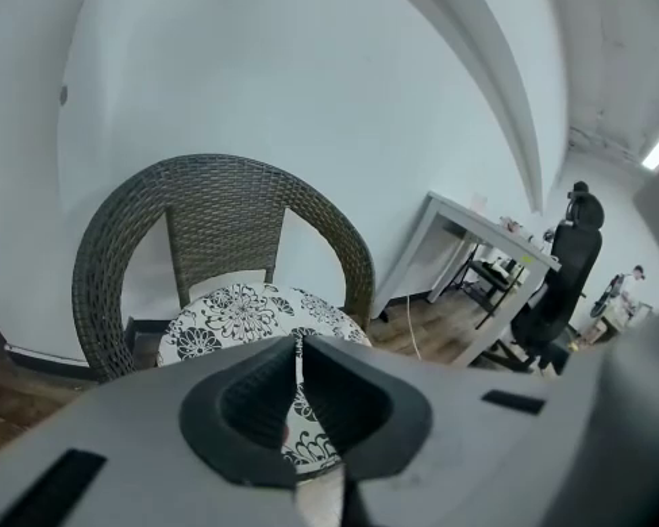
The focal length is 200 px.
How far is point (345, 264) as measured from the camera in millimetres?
530

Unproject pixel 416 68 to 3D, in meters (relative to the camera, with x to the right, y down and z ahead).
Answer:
(0.321, -0.626, 0.482)

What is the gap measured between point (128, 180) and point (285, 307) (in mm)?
399

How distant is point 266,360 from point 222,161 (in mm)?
401

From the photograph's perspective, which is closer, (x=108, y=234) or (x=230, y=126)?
(x=108, y=234)

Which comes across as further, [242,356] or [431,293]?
[431,293]

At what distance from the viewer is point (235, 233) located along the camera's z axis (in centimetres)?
41.3

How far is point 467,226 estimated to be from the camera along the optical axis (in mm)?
773

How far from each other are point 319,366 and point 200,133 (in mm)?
493

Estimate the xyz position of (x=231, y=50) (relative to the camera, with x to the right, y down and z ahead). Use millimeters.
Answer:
(-190, -445, 256)

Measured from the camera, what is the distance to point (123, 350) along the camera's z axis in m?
0.16

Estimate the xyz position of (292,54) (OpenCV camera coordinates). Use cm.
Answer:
(-6.7, -47.8, 32.0)

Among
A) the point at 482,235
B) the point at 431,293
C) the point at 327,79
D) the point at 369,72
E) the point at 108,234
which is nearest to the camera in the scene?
the point at 108,234

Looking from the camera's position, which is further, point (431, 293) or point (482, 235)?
point (431, 293)

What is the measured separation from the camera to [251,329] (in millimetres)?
385

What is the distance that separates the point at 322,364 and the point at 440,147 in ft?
3.19

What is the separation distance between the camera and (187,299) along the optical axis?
0.35 m

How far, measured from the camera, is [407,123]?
59.7 cm

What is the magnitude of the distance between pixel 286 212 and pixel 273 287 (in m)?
0.21

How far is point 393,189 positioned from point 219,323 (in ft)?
2.38

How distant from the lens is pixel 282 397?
9.6cm

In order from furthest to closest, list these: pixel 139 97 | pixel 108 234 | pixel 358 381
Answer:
1. pixel 139 97
2. pixel 108 234
3. pixel 358 381

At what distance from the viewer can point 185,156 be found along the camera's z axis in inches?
10.81
